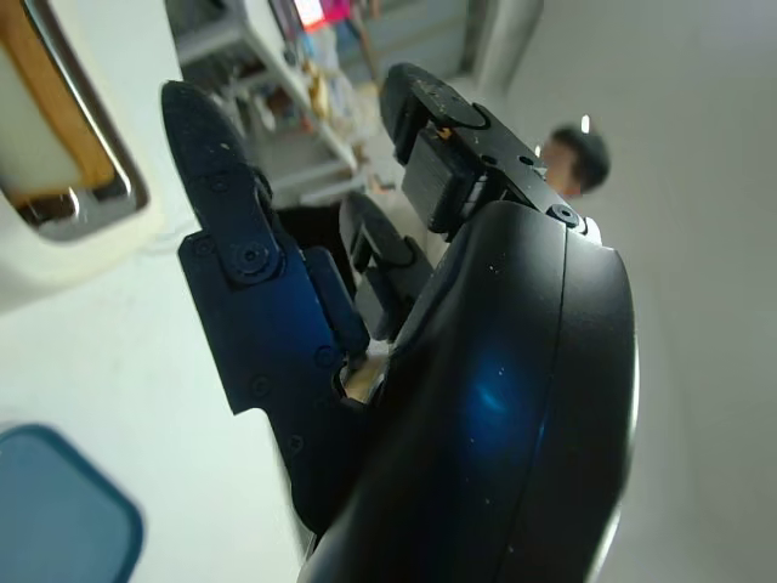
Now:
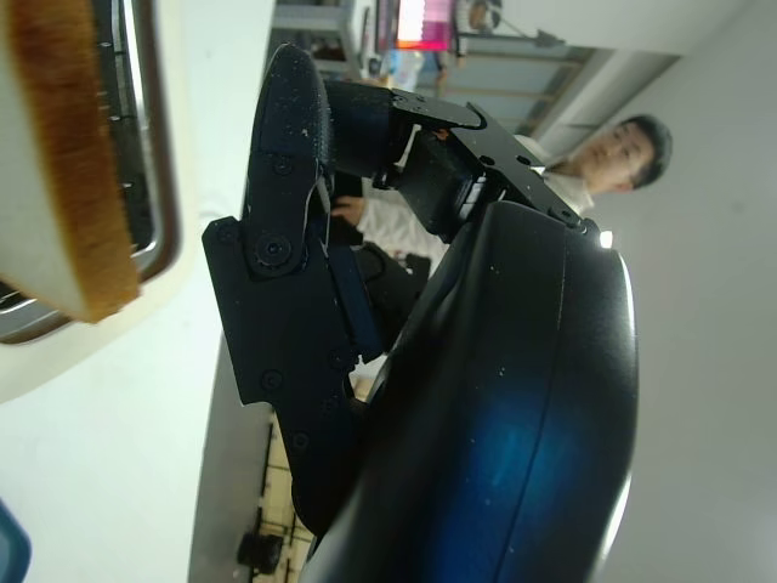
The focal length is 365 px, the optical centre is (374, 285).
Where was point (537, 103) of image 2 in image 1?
[467, 28]
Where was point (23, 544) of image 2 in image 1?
[136, 517]
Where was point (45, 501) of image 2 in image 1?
[142, 479]
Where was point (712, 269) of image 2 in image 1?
[690, 113]
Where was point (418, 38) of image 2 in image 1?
[319, 12]
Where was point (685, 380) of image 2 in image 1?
[706, 230]
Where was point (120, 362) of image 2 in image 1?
[161, 359]
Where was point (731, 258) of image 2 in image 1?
[704, 95]
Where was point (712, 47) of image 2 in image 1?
out of view
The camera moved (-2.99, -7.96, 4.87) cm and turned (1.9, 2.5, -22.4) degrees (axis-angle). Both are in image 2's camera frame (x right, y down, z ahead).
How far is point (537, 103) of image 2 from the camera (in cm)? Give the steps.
Same point in image 1: (467, 28)
Lens distortion: small
Without the rotation = (467, 28) rotated by (-1.9, -2.5, 22.4) degrees = (534, 99)
Parallax in y = 99 - 103 = -4 px, too small to triangulate
Depth ~ 376.1 cm
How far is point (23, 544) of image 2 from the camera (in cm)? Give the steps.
Same point in image 1: (136, 517)
Lens distortion: too large to triangulate
Depth ~ 26.0 cm
